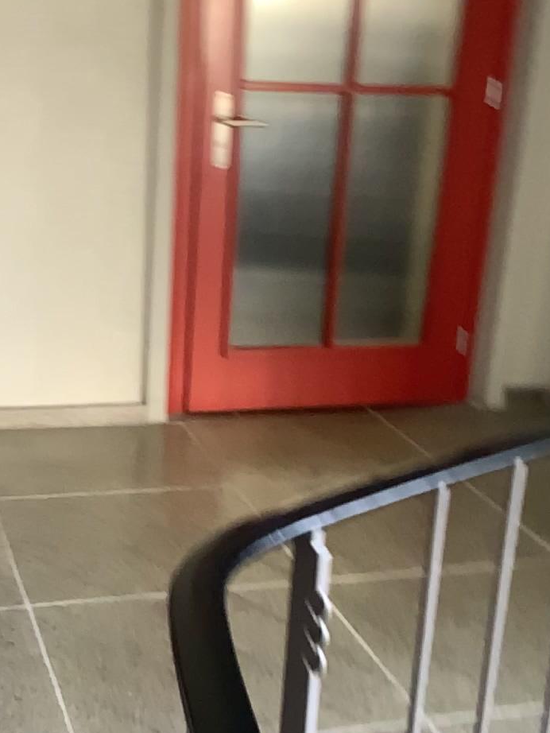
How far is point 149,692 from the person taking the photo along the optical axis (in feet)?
8.61

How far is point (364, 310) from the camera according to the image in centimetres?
505

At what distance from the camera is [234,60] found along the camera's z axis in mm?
4179

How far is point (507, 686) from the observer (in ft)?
8.87

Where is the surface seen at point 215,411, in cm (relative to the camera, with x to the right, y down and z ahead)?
(-21, 16, 447)

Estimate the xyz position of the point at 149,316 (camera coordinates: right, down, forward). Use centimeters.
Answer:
(-41, -16, 426)

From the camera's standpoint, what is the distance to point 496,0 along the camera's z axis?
4.40m

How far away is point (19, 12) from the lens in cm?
388

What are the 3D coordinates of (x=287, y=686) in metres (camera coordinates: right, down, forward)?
(0.01, 0.34, 1.36)

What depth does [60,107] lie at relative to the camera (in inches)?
157

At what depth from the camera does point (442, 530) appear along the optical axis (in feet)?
7.94

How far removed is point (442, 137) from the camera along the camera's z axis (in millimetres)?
4645
